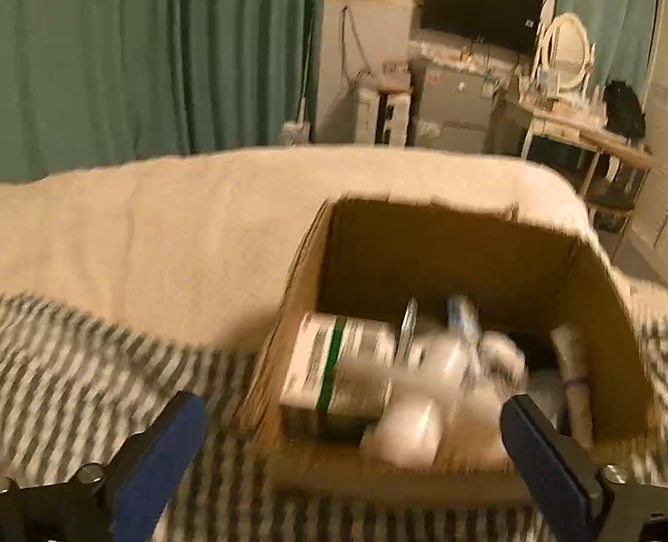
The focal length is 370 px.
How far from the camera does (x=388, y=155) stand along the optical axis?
0.592m

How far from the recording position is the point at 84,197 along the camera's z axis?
1.642 feet

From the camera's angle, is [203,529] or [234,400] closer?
[203,529]

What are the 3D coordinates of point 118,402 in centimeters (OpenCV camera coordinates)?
(-21.1, 12.4, 29.7)

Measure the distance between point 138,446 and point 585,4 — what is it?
2.396 metres

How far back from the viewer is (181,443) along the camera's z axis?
0.289 ft

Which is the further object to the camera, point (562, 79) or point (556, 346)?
point (562, 79)

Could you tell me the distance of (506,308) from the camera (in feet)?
1.167

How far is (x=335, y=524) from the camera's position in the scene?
0.239 m

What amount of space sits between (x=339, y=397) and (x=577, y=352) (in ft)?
0.734

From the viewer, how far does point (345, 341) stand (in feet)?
0.867

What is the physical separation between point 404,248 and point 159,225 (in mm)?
337

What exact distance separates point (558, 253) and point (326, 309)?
246mm

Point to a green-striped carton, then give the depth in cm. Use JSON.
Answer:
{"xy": [341, 373], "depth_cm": 24.7}

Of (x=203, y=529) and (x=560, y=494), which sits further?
(x=203, y=529)

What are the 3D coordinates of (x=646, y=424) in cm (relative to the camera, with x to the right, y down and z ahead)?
(22.6, 11.1, 17.9)

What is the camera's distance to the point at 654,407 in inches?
7.02

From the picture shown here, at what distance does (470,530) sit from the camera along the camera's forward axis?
0.219 metres
